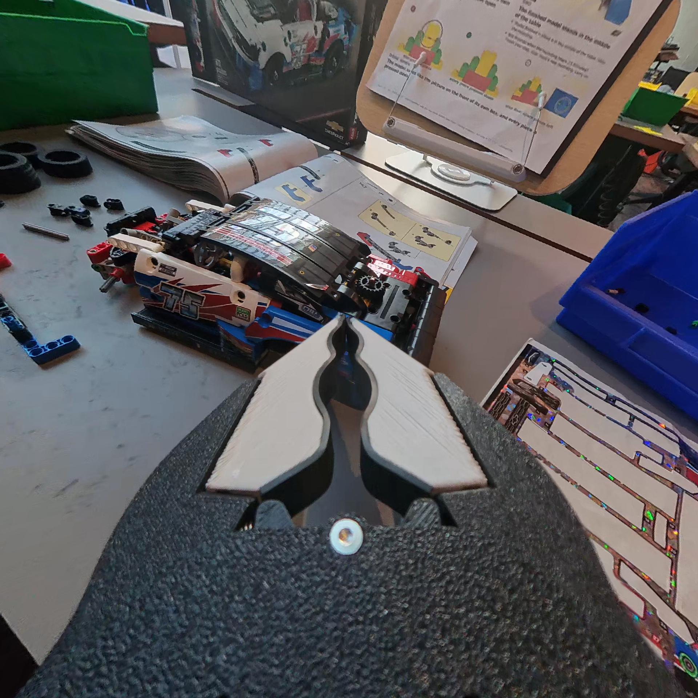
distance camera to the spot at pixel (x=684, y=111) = 239 centimeters.
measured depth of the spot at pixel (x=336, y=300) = 18 centimeters.
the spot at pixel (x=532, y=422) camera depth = 22 centimeters.
